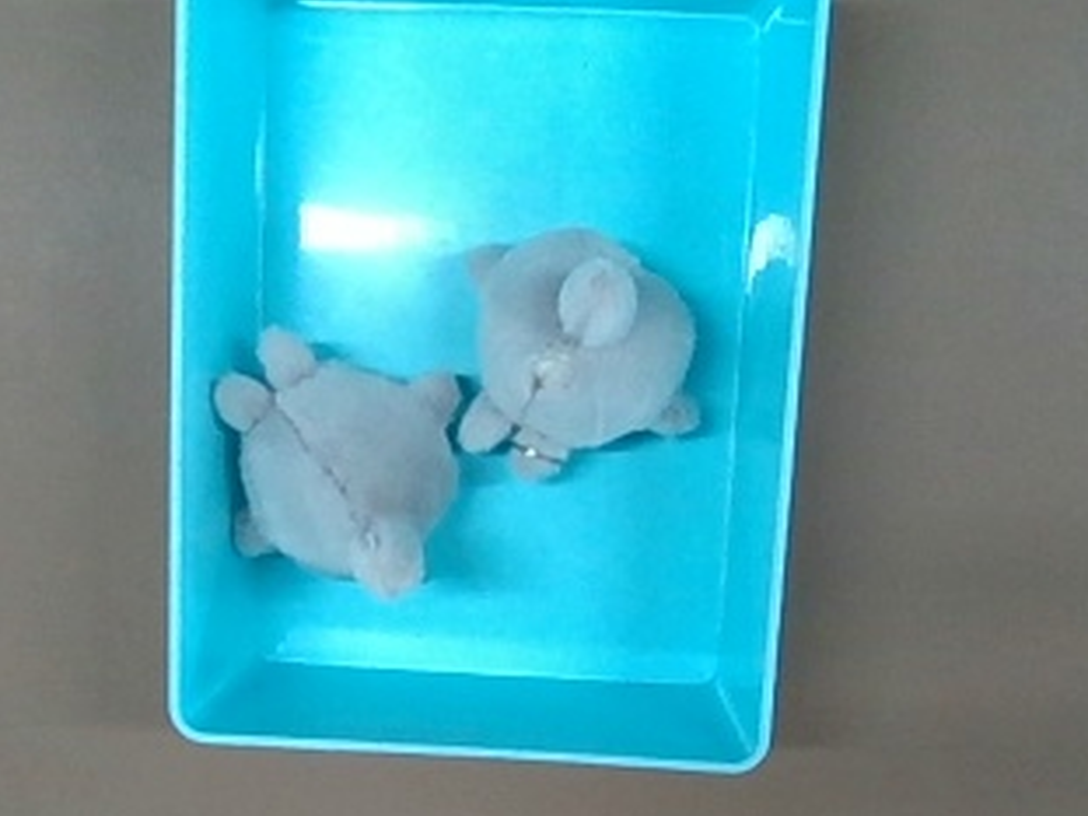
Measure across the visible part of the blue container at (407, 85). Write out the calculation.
True span: about 24.4 cm
Edges: (172, 329), (798, 346)
Span in pixels = sqrt((798 - 172)^2 + (346 - 329)^2) = 626 px
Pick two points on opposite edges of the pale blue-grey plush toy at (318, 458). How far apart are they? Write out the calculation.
True span: about 9.4 cm
Edges: (241, 437), (454, 497)
Span in pixels = sqrt((454 - 241)^2 + (497 - 437)^2) = 221 px
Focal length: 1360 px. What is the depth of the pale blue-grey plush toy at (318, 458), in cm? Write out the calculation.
Depth = focal length * true span / span in pixels = 1360 * 9.4 / 221 = 57.8 cm
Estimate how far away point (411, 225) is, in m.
0.611
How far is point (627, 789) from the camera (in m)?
0.650
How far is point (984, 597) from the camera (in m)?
0.627
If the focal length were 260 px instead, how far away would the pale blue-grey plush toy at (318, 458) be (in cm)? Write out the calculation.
Depth = focal length * true span / span in pixels = 260 * 9.4 / 221 = 11.1 cm
